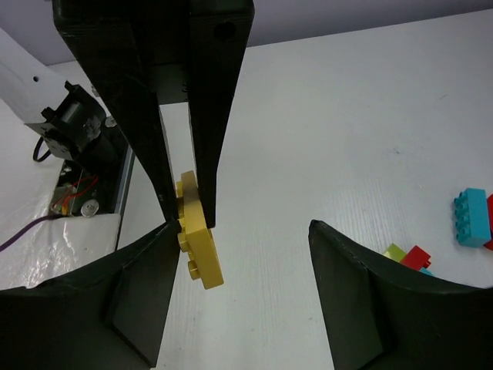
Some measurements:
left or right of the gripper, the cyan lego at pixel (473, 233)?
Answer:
I'd say right.
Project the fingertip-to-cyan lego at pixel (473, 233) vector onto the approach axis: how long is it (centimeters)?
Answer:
I'd say 9.8 centimeters.
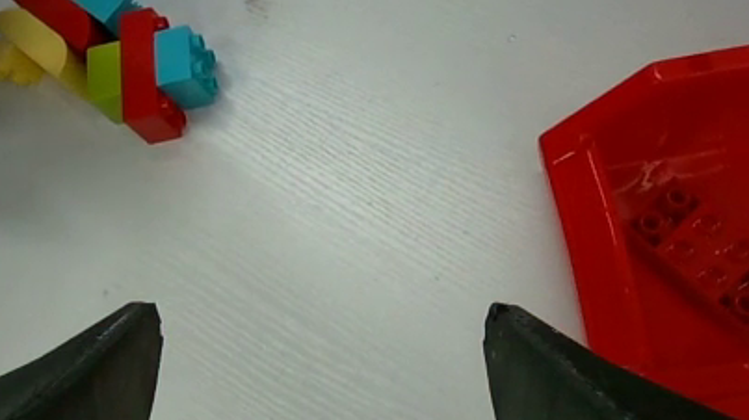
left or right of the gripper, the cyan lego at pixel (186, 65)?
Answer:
I'd say left.
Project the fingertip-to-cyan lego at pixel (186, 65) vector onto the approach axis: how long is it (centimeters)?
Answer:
I'd say 21.5 centimeters.
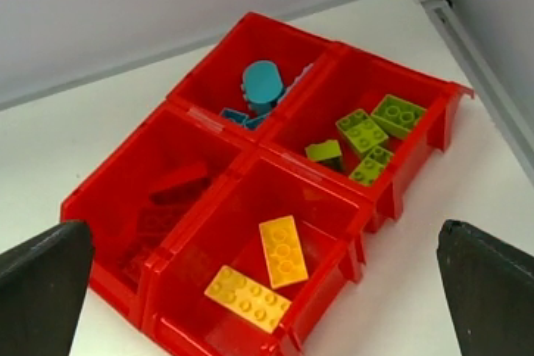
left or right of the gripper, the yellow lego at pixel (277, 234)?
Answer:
I'd say right.
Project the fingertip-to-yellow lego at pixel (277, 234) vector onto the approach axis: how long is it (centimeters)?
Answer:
I'd say 19.9 centimeters.
